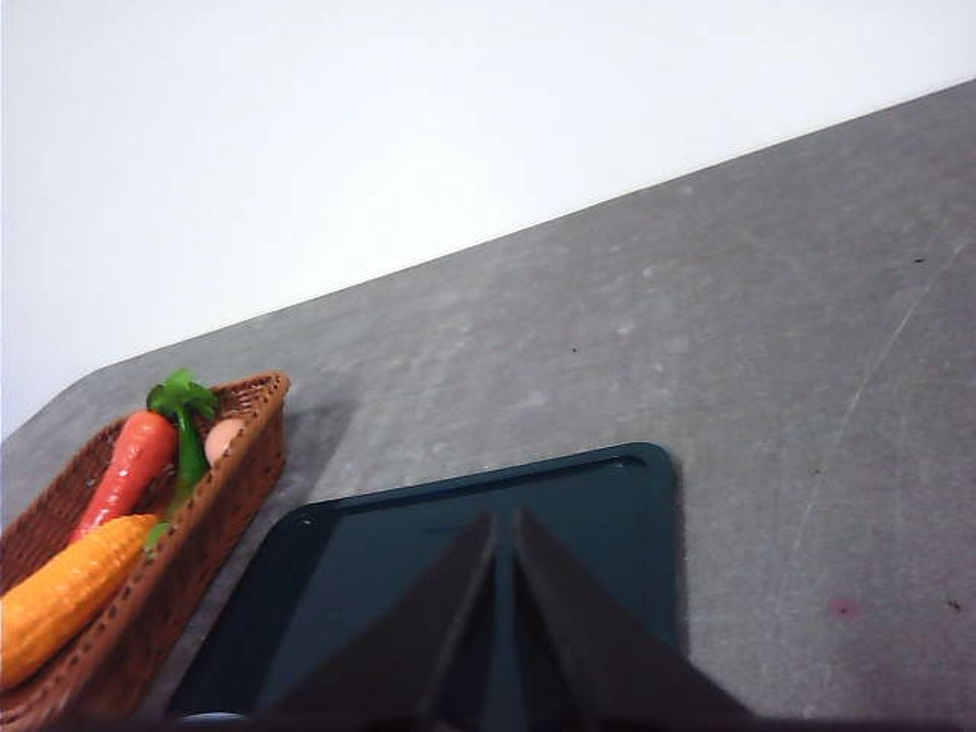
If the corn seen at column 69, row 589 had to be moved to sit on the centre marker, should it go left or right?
right
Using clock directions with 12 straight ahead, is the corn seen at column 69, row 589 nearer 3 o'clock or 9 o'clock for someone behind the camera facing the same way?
9 o'clock
